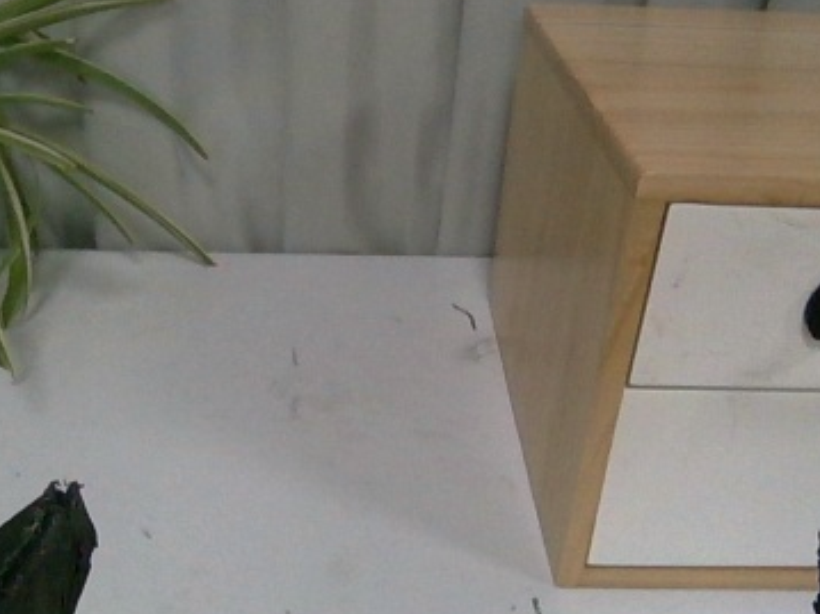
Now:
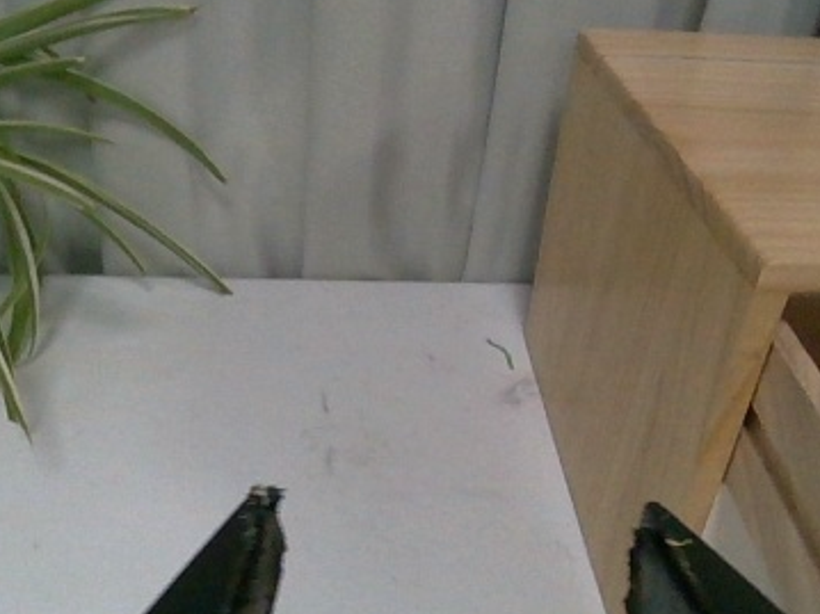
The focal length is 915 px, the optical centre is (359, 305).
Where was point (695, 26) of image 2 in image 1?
[641, 3]
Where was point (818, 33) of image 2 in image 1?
[759, 8]
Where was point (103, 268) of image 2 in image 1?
[96, 243]
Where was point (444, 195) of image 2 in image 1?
[413, 171]
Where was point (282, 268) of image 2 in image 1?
[264, 243]
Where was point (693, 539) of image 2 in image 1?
on the gripper
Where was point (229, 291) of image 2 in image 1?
[213, 262]
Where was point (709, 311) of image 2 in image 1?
[606, 230]
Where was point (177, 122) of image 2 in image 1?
[161, 102]
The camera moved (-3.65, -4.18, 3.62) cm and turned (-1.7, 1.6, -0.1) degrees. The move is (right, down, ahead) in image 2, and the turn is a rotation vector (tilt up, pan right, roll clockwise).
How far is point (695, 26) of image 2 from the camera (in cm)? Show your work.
Match in image 1: (641, 3)
Lens distortion: small
Without the rotation = (641, 3) rotated by (1.7, -1.6, 0.1) degrees = (617, -24)
Parallax in x = 617 − 695 = -78 px
Pixels from centre = 617 − 359 = 258 px
Depth = (focal length × move right − pixels from centre × move ahead) / parallax = (915 × (-3.65) − 258 × 3.62) / (-78) = (-3339.75 − 933.96) / (-78) = -4273.71 / (-78) = 54.8 cm
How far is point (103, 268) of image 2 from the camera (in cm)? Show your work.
Match in image 1: (96, 243)
Lens distortion: small
Without the rotation = (96, 243) rotated by (1.7, -1.6, 0.1) degrees = (68, 215)
Parallax in y = 215 − 268 = -53 px
Pixels from centre = 215 − 305 = -90 px
Depth = (focal length × move down − pixels from centre × move ahead) / parallax = (915 × (-4.18) − (-90) × 3.62) / (-53) = (-3824.7 − (-325.8)) / (-53) = -3498.9 / (-53) = 66.0 cm
